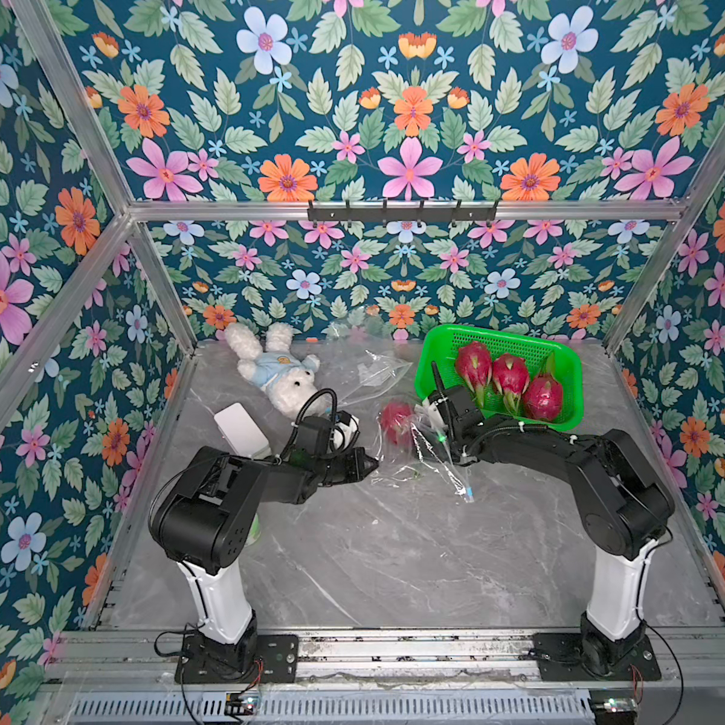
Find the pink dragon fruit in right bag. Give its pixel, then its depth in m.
(511, 373), 1.039 m
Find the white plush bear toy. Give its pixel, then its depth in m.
(272, 364), 1.054 m
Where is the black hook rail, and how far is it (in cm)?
(347, 213), 92.7 cm
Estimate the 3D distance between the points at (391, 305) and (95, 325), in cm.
66.8
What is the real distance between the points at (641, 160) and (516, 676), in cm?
99.1
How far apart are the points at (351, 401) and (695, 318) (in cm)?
76.9
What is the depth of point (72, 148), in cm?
80.6
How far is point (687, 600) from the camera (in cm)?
81.5
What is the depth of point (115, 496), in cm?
94.0
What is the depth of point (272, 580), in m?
0.838
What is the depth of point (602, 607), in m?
0.627
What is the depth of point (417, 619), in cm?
80.0
